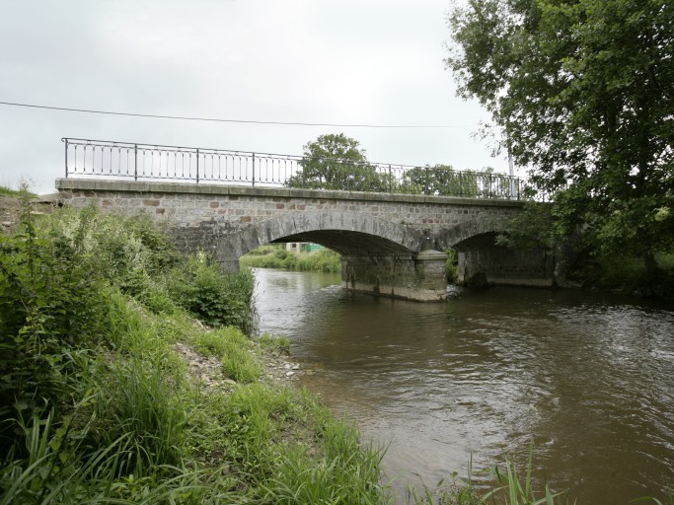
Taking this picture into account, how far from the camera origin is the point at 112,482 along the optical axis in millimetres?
1728

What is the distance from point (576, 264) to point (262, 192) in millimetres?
12038

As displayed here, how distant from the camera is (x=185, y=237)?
29.4 ft

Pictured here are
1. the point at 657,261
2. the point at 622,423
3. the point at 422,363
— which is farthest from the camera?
the point at 657,261

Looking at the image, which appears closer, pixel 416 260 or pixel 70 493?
pixel 70 493

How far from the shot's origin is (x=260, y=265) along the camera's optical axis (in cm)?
3683

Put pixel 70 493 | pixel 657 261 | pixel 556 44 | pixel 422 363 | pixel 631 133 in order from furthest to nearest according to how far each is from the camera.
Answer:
1. pixel 657 261
2. pixel 556 44
3. pixel 631 133
4. pixel 422 363
5. pixel 70 493

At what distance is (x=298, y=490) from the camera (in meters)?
2.04

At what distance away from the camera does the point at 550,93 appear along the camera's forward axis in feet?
34.6

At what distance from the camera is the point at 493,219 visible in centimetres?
1329

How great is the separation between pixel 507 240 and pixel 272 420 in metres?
11.3

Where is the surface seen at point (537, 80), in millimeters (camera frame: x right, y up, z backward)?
(5267, 4524, -10702)

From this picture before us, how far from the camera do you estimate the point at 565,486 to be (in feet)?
9.40

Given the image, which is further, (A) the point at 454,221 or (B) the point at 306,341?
(A) the point at 454,221

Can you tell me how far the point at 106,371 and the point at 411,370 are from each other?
402 centimetres

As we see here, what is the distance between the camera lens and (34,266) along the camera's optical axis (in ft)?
7.53

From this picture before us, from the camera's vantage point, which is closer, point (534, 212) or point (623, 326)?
point (623, 326)

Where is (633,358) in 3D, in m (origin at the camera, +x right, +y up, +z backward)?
(4.36, -1.56, -5.95)

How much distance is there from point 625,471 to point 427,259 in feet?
29.7

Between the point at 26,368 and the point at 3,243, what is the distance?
30.6 inches

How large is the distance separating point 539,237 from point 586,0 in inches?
254

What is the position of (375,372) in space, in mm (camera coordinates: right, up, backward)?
(528, -1641, -5632)

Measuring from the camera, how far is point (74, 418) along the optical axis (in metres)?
2.17
